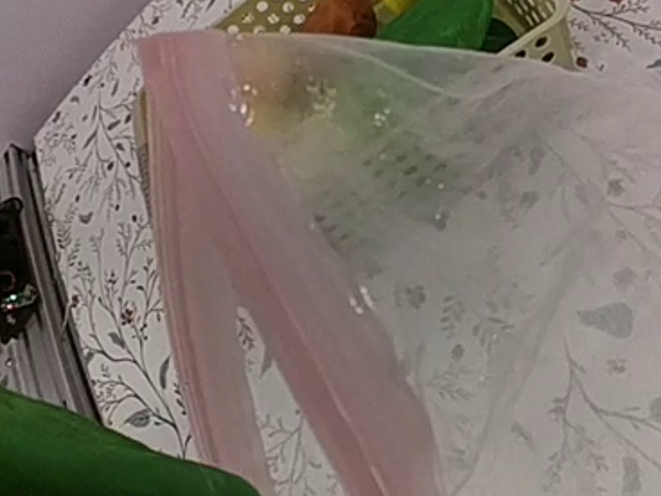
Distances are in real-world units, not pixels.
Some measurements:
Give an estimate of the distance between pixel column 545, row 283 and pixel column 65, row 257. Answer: The 3D distance between pixel column 545, row 283 and pixel column 65, row 257 comes to 489 millimetres.
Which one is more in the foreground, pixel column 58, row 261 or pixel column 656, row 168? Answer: For pixel column 58, row 261 versus pixel column 656, row 168, closer to the camera is pixel column 656, row 168.
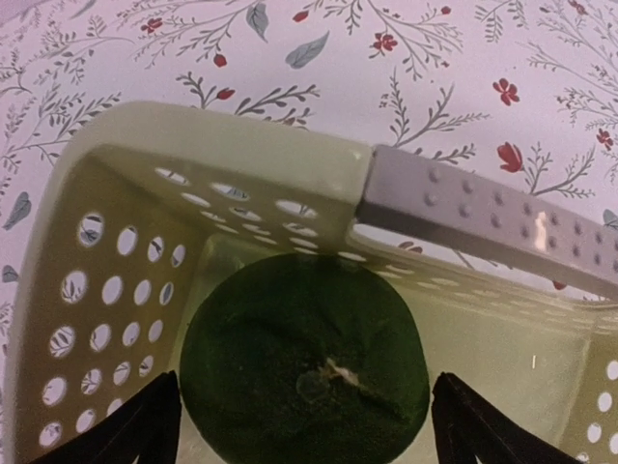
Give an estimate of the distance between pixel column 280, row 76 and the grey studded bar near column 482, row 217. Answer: The 3D distance between pixel column 280, row 76 and the grey studded bar near column 482, row 217 comes to 132 millimetres.
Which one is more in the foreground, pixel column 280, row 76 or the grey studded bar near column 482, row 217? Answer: For pixel column 280, row 76 versus the grey studded bar near column 482, row 217, closer to the camera is the grey studded bar near column 482, row 217.
